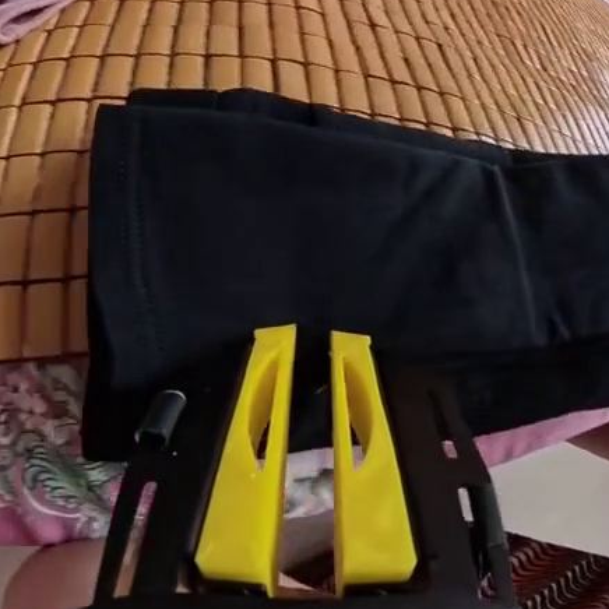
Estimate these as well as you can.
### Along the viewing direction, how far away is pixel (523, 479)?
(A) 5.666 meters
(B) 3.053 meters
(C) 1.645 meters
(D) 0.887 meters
(D)

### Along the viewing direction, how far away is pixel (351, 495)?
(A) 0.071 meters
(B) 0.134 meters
(A)

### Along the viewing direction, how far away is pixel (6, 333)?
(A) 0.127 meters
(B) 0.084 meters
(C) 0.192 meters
(C)

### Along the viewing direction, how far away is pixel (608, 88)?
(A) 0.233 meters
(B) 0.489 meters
(B)

